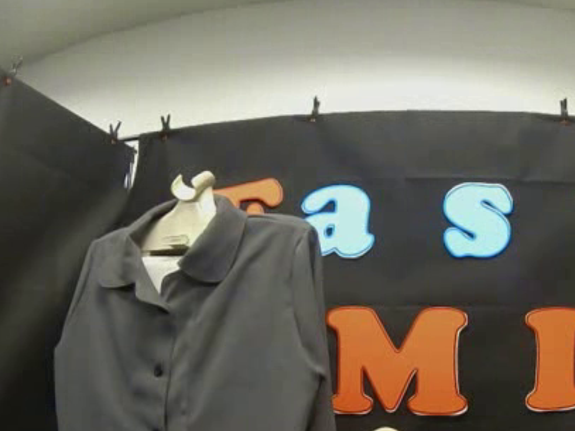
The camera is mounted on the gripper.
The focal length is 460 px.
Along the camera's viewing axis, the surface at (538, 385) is 1.0 meters out.
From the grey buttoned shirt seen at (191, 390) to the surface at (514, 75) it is 2.1 meters.
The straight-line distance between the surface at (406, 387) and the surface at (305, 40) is 2.1 meters.
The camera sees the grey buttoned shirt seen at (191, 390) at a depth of 0.6 meters.
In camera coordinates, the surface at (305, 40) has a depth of 2.4 meters.
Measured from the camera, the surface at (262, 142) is 1.7 meters away.
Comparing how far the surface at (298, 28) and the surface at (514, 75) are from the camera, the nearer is the surface at (514, 75).
